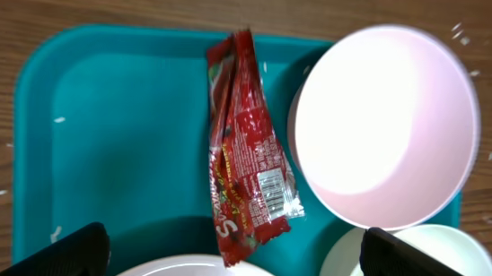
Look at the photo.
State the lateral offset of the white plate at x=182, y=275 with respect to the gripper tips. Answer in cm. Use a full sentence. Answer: For the fingers to line up with the white plate at x=182, y=275, the hand should shift 3.3 cm to the left.
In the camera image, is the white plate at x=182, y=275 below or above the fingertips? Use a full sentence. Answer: In the camera image, the white plate at x=182, y=275 is below the fingertips.
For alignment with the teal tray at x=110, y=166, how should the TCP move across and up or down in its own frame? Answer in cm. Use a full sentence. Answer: Aligning the claw with the teal tray at x=110, y=166 in the gripper's frame takes 8.2 cm to the left and 3.0 cm down.
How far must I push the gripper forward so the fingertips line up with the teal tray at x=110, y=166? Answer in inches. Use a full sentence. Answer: Only counting the approach direction, the teal tray at x=110, y=166 is forward of the fingertip plane by 3.7 in.
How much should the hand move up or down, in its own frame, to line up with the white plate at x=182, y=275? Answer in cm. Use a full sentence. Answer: In gripper coordinates, the vertical correction needed to align with the white plate at x=182, y=275 is 9.0 cm down.
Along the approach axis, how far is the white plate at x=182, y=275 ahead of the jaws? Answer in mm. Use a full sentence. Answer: Only counting the approach direction, the white plate at x=182, y=275 is forward of the fingertip plane by 57 mm.
